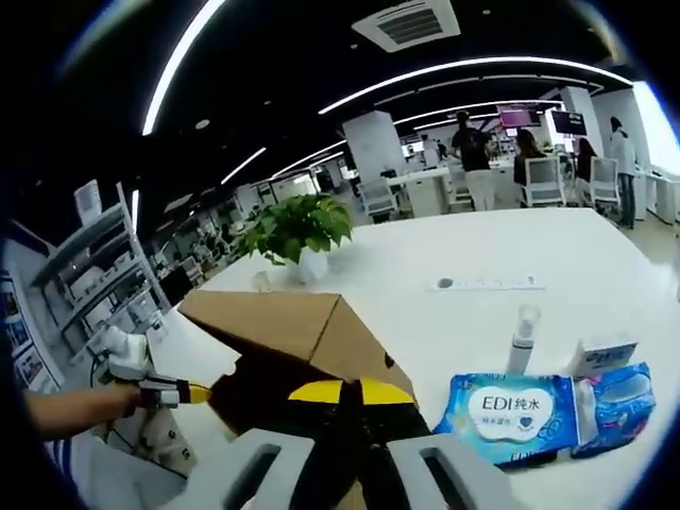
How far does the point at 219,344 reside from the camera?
22.89 inches

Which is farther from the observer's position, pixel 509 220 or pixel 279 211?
pixel 509 220

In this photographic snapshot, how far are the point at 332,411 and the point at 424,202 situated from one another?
3253 millimetres

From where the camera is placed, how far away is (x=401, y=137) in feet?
17.82

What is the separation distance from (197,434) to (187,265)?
489.3 cm

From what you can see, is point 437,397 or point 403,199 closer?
point 437,397

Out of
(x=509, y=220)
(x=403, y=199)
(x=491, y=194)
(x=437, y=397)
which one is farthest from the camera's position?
(x=403, y=199)

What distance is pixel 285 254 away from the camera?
2.213 ft

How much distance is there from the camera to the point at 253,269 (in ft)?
4.05

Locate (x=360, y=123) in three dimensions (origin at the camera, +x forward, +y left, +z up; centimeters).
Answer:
(474.9, -26.2, 373.5)

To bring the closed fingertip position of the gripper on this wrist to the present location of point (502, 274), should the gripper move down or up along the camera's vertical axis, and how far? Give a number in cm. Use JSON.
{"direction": "up", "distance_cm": 5.1}

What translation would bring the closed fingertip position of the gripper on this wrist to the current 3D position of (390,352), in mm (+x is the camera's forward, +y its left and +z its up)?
(251, -60, -86)

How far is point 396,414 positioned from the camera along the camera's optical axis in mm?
72

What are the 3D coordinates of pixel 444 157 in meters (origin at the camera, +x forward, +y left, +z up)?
(4.731, -2.350, 2.865)

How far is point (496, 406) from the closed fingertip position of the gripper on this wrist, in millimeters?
193

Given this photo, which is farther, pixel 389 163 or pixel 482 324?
pixel 389 163

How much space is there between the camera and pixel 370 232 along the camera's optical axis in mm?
1087

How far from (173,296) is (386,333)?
2.62m

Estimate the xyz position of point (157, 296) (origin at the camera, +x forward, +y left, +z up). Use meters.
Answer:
(1.554, 1.833, -0.231)

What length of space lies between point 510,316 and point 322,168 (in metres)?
6.18

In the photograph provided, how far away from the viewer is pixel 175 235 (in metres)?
4.75

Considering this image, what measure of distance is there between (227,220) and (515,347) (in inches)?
264.45

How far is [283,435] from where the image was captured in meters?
0.06

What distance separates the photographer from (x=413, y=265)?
64.2 centimetres

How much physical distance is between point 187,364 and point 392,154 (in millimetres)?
5688

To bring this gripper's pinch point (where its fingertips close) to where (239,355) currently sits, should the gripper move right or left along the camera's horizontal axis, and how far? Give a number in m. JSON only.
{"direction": "left", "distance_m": 0.298}

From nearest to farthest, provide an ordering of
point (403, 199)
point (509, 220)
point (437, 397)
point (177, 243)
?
point (437, 397), point (509, 220), point (403, 199), point (177, 243)
